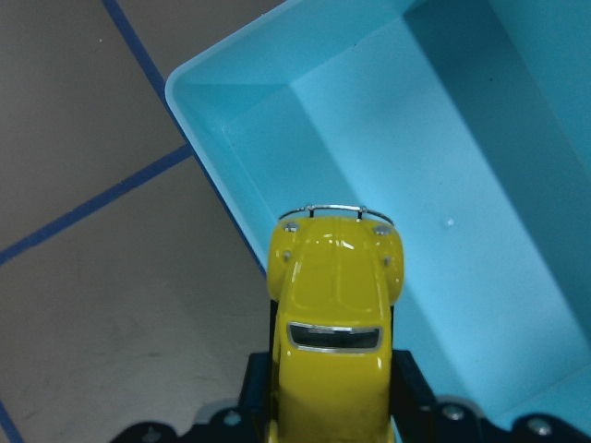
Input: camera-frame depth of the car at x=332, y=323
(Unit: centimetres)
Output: Around 13.5 cm.
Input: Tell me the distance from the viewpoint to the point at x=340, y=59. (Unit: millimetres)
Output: 318 mm.
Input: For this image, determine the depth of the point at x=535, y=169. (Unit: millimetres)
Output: I'd estimate 318 mm.
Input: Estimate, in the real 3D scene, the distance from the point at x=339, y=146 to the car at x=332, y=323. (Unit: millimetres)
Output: That's roughly 206 mm.
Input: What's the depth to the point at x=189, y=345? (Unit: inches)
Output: Somewhere near 13.0 in.
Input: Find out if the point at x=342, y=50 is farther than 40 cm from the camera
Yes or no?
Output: no
